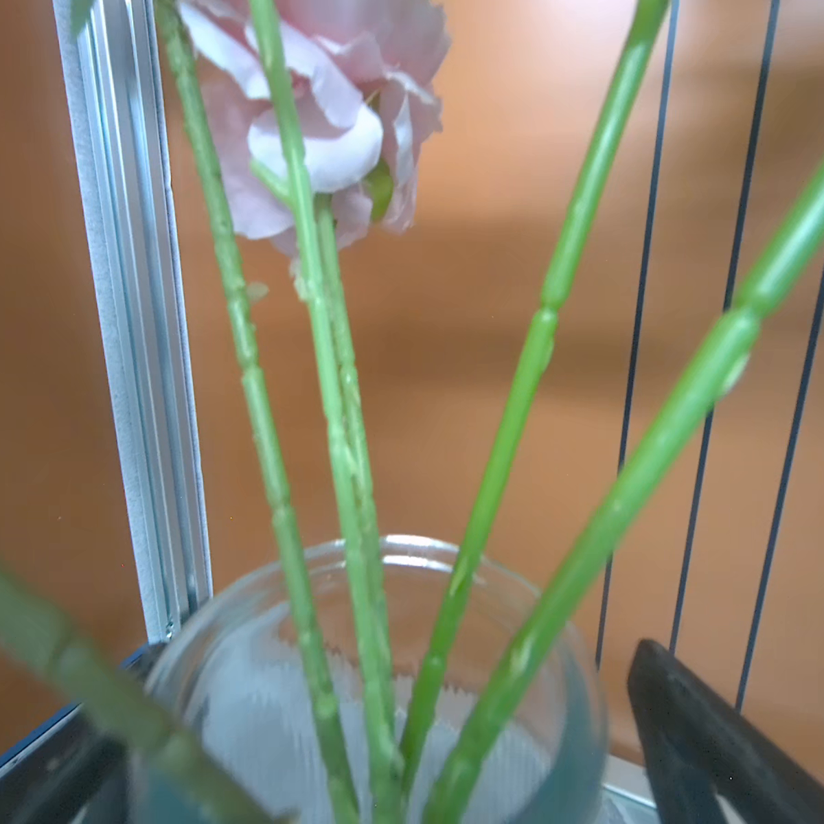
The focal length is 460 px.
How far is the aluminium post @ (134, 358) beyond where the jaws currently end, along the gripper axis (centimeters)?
27.2 centimeters
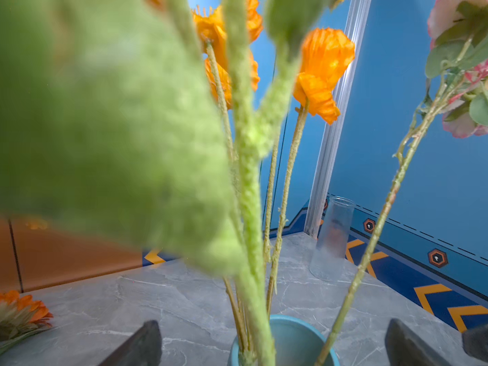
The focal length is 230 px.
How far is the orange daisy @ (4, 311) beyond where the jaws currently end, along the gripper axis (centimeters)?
16.1 centimeters
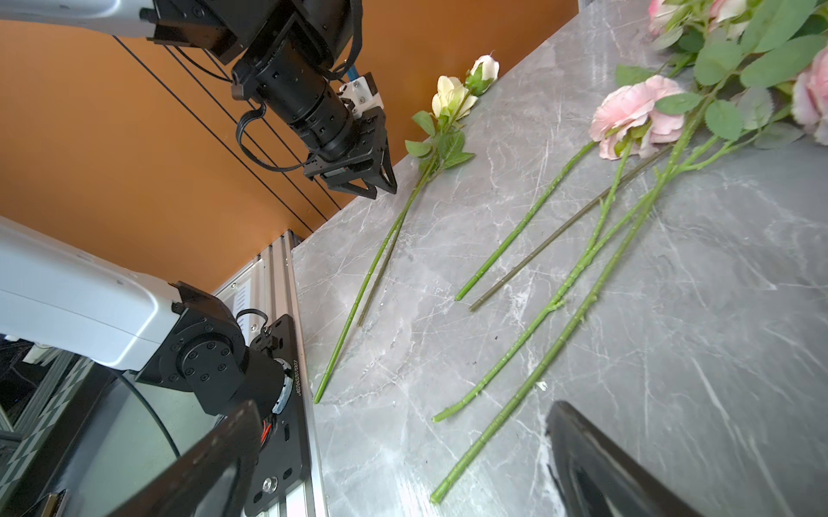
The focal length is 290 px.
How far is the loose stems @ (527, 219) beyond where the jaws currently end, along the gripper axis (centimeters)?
22.0 centimeters
